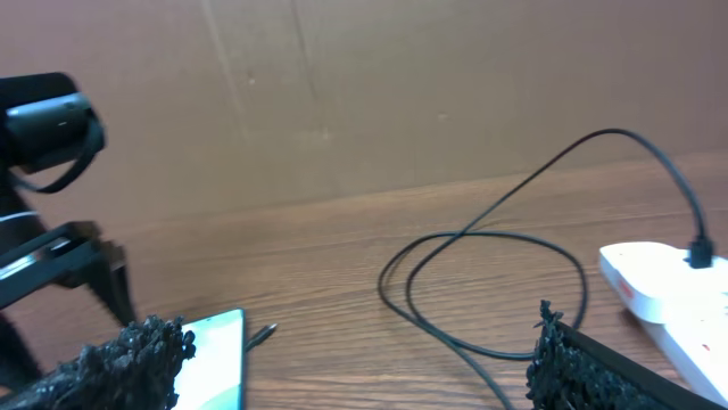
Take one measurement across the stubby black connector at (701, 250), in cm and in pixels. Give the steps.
Real size ≈ 2.5 cm
Opposite edges: (701, 236), (701, 268)
Size in the image = 268 - 236 = 32 px
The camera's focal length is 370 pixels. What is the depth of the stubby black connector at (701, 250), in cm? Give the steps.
Distance from the camera = focal length * real size / size in the image = 370 * 2.5 / 32 = 28.9 cm
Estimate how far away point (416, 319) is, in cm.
35.3
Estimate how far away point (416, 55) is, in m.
0.549
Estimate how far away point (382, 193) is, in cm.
63.6
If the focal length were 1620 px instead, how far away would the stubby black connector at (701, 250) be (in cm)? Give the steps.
Distance from the camera = focal length * real size / size in the image = 1620 * 2.5 / 32 = 126.6 cm
